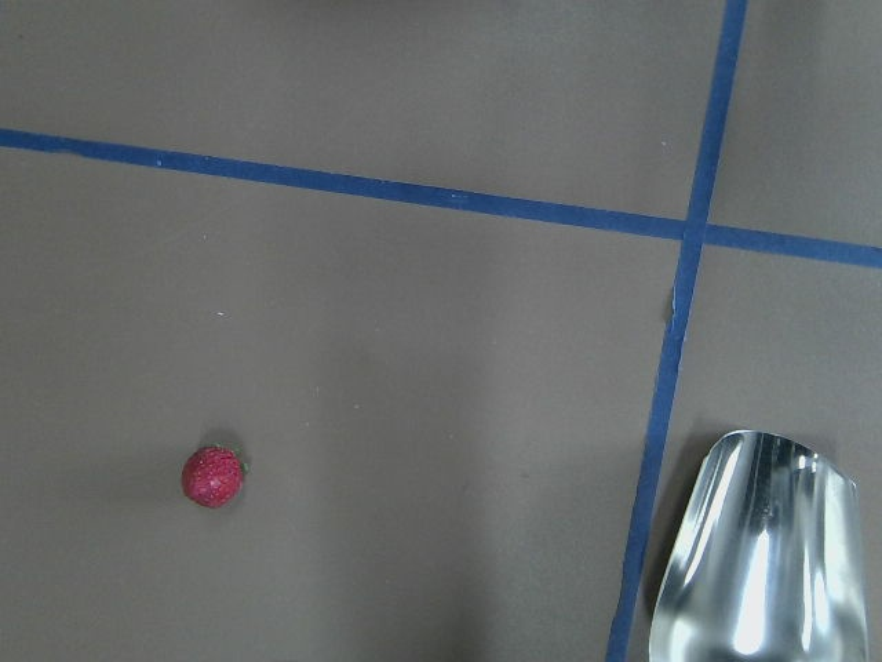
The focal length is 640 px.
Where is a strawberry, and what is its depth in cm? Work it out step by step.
Pixel: (212, 475)
Edge pixels: (203, 505), (222, 447)
Size in pixels = √((222 − 203)² + (505 − 447)²) = 61 px
Physical size ≈ 3.1 cm
Distance = focal length × physical size ÷ size in pixels = 640 × 3.1 ÷ 61 = 32.5 cm
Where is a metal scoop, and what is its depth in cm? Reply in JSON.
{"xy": [764, 578], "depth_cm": 30.7}
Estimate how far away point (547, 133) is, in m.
0.324
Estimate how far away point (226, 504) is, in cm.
35.7
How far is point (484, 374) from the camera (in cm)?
33.6
